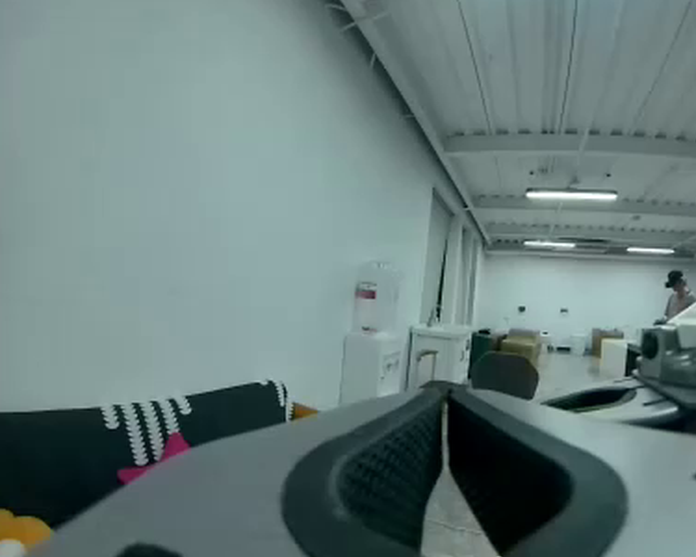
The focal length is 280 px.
I'd like to know how much farther the spot at <592, 294> is than the spot at <375, 275> from where the camera is. Roughly is fine. Don't use digits.
one hundred ninety-three centimetres
camera to the spot at <683, 297> distance pls
Roughly is fine. Don't use digits.
one hundred eighty-seven centimetres
Looking at this photo, what's the depth of the spot at <663, 153>? Roughly is fine. Don't use digits.
one hundred forty-five centimetres
Guess how far the spot at <375, 99> is from the lens. Roughly is fine. Don't use digits.
one hundred ninety-six centimetres
